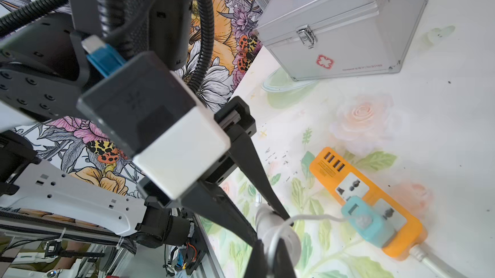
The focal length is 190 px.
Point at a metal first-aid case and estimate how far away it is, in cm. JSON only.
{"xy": [339, 20], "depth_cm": 30.6}
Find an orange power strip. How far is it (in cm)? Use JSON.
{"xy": [344, 181], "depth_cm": 27.1}
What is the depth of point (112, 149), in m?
0.616
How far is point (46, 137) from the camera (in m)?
0.530
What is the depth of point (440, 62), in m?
0.292
